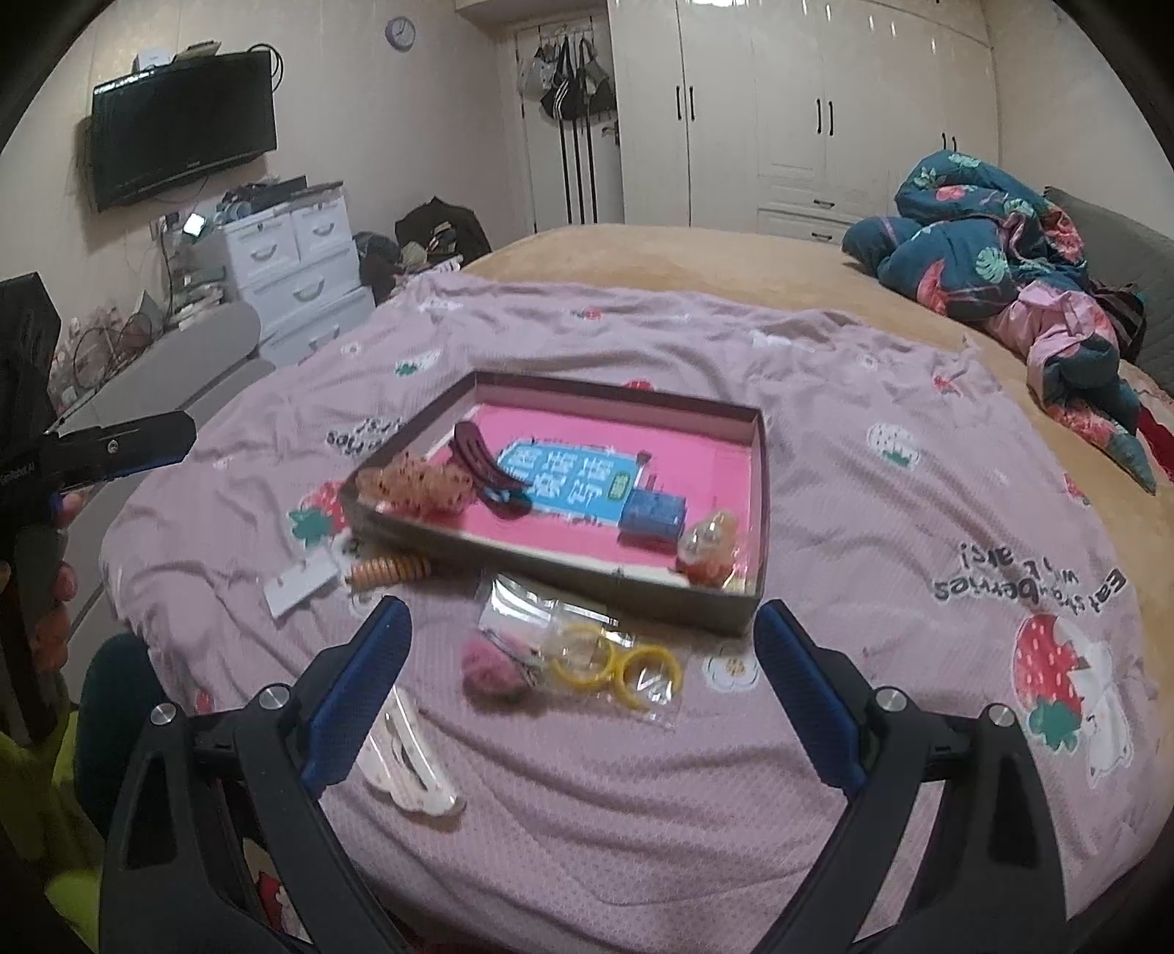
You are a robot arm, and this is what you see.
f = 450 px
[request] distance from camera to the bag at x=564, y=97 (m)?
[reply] 2.328 m.
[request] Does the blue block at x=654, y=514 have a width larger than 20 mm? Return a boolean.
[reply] True
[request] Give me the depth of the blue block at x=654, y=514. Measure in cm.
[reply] 30.7 cm.
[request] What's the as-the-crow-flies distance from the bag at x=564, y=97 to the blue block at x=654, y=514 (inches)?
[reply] 134.8 in.
